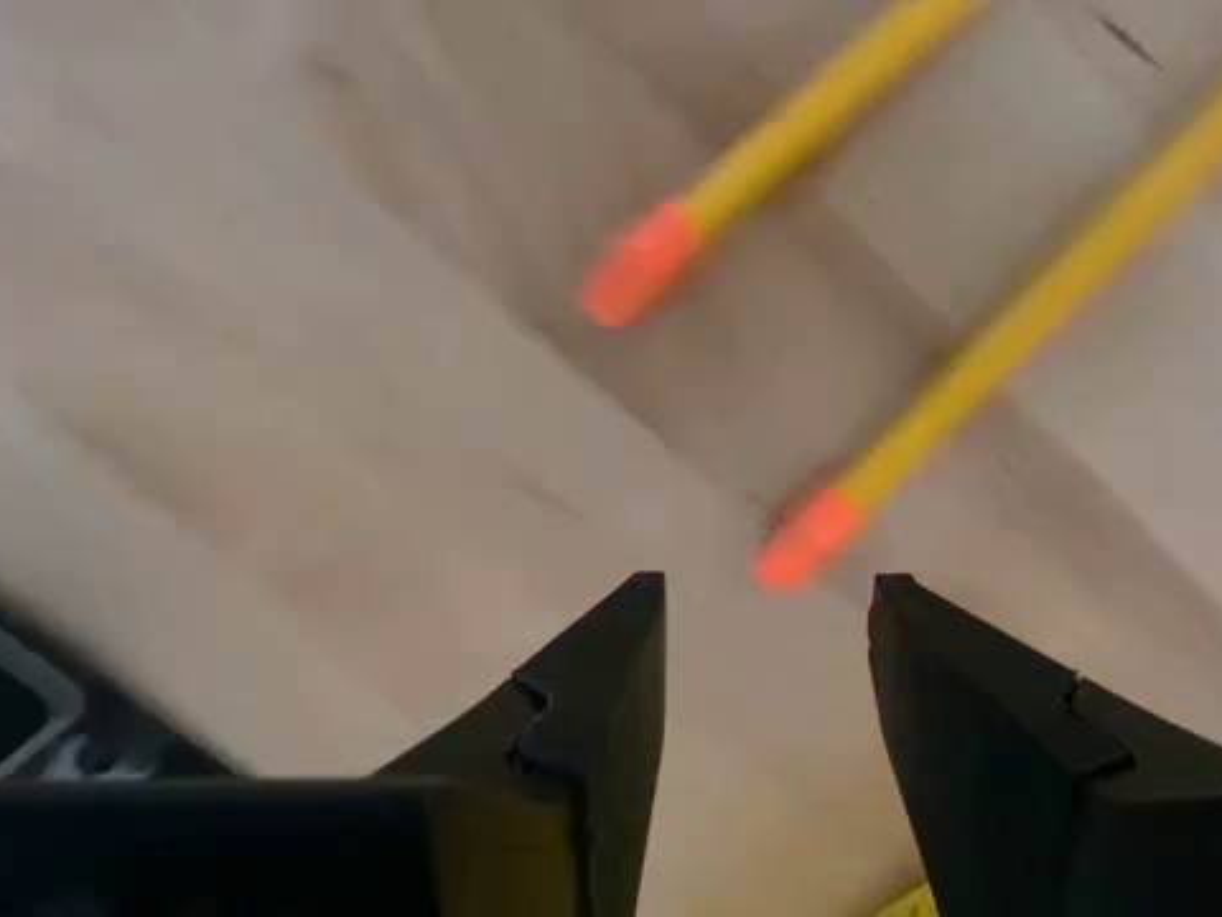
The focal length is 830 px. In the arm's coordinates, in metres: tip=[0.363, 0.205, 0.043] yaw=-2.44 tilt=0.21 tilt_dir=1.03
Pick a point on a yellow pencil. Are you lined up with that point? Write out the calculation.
Yellow pencil: at (826, 520)
Going straight down, the gripper lands at: (807, 457)
Offset right in the image ≈ 0.005 m
Offset up in the image ≈ -0.010 m
Image right, in the arm's axes = (cos(yaw), sin(yaw)) = (cos(-2.44), sin(-2.44)) = (-0.764, -0.645)
Image up, in the arm's axes = (-sin(yaw), cos(yaw)) = (0.645, -0.764)
Move = offset right * image right + offset up * image up = 0.005 * (-0.764, -0.645) + (-0.010) * (0.645, -0.764) = (-0.010, 0.004) m
Target = tip + move = (0.363, 0.205) + (-0.010, 0.004) = (0.353, 0.209) m
Length of the move = sqrt((-0.010)^2 + 0.004^2) = 0.011 m
Lined up (within 0.02 m)? 0.011 < 0.02, so yes
